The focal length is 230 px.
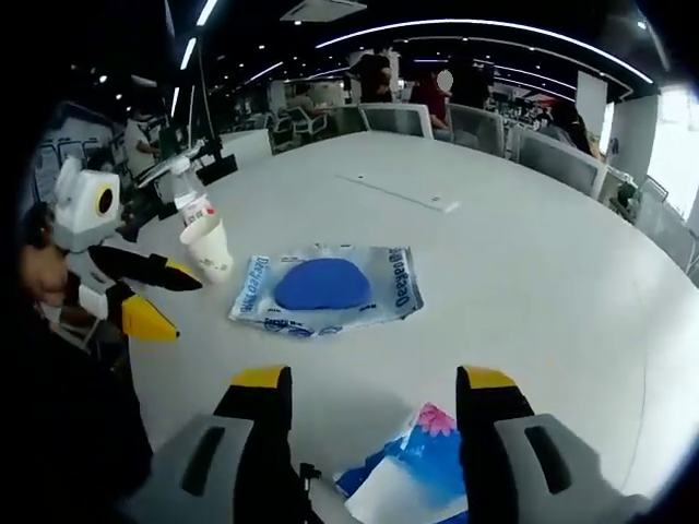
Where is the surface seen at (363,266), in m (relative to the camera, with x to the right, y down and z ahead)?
(-0.004, 0.000, 0.291)

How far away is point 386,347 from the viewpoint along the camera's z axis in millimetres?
223

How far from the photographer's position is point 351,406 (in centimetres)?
17.9

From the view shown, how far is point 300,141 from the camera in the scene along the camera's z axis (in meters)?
3.634

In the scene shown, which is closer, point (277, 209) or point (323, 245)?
point (323, 245)

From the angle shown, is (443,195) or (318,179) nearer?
(443,195)

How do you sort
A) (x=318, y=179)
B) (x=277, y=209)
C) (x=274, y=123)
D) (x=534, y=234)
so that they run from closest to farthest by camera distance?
(x=534, y=234) → (x=277, y=209) → (x=318, y=179) → (x=274, y=123)

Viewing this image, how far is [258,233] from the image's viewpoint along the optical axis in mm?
395

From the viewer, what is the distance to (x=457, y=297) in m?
0.266

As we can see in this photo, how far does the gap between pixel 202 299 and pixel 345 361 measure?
233 mm

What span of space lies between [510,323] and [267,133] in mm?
2728

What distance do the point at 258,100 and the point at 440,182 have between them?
5.033 m

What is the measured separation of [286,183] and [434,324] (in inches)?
20.64

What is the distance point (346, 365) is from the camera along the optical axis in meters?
0.211

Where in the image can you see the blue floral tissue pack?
[410, 486]

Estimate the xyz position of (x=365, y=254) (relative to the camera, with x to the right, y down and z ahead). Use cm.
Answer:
(-0.2, -1.6, 30.6)

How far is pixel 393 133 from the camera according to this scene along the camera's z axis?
1084 mm

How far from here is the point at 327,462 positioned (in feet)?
0.455
